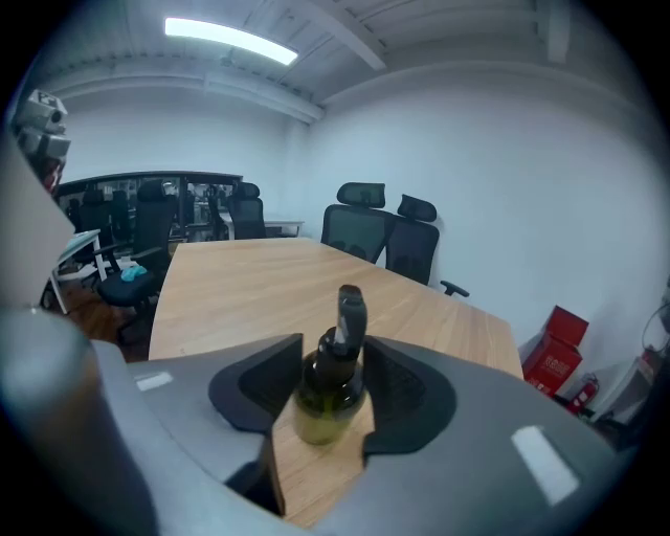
**Which one is closer up, the bottle @ (333,389) or pixel (233,294)?**
It's the bottle @ (333,389).

**Find the distance between pixel (306,268) and the camera. Measure in mm. No need to be exact.**
That's 523 mm.

**Pixel (304,275) nearer to the lens than pixel (352,178)? Answer yes or no.**
yes

